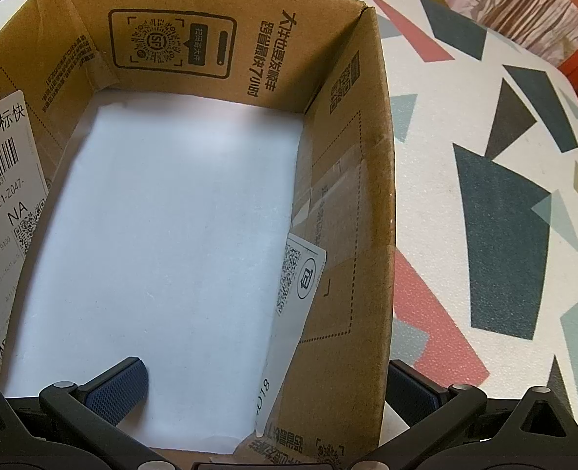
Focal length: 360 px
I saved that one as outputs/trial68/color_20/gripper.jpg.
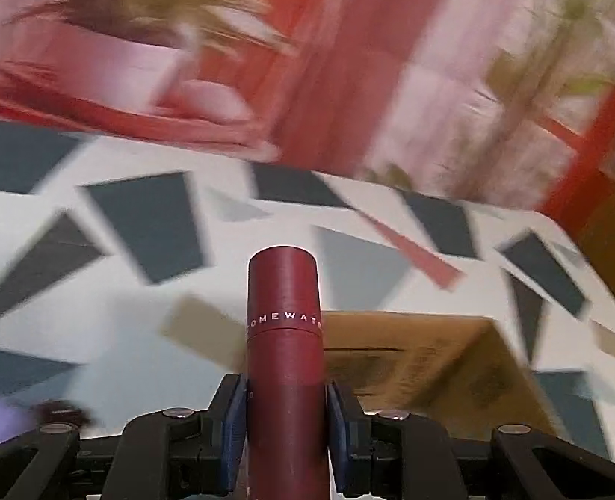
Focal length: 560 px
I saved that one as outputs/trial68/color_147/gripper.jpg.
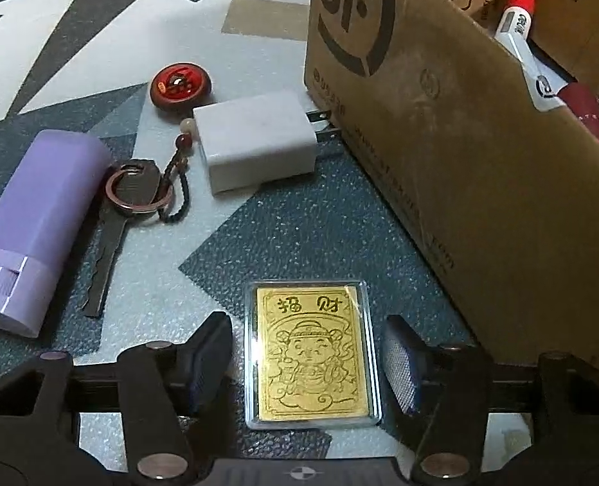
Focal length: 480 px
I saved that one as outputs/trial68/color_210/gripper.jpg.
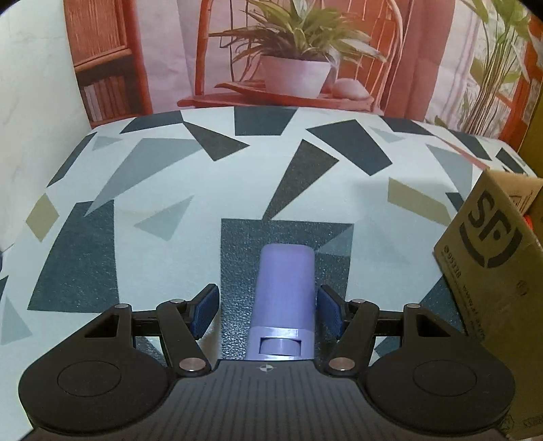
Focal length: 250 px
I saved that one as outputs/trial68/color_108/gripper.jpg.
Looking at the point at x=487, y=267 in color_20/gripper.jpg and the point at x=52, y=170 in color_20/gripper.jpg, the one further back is the point at x=487, y=267 in color_20/gripper.jpg.
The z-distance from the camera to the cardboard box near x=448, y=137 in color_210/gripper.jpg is 5 in.
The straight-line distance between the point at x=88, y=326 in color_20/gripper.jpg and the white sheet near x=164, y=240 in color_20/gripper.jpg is 2 in.
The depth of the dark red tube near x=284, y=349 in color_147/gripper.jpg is 5 in.
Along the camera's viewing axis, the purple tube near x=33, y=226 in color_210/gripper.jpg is 6 in out.
